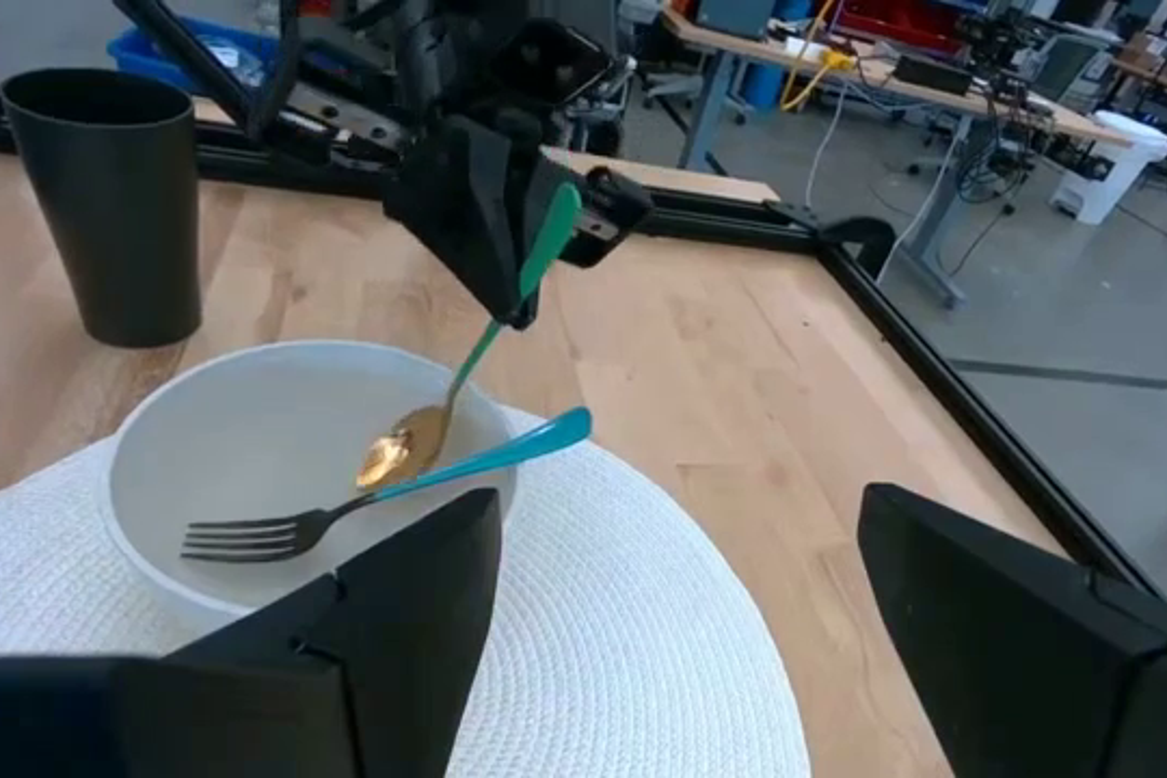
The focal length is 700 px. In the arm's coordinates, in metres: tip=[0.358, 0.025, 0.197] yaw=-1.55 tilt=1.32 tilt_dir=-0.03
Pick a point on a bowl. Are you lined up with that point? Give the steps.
Bowl: at (197, 433)
Going straight down, the gripper lands: below the picture
Gap right in the picture: about -0.156 m
Gap up in the picture: about 0.145 m
Picture right, in the arm's axes = (cos(yaw), sin(yaw)) = (cos(-1.55), sin(-1.55)) = (0.021, -1.000)
Picture up, in the arm's axes = (-sin(yaw), cos(yaw)) = (1.000, 0.021)
Move = gap right * picture right + gap up * picture up = -0.156 * (0.021, -1.000) + 0.145 * (1.000, 0.021) = (0.142, 0.159) m
Goal = tip + move = (0.358, 0.025) + (0.142, 0.159) = (0.500, 0.184) m
Length of the move = sqrt(0.142^2 + 0.159^2) = 0.213 m
Lined up (within 0.02 m)? 0.213 >= 0.02, so no
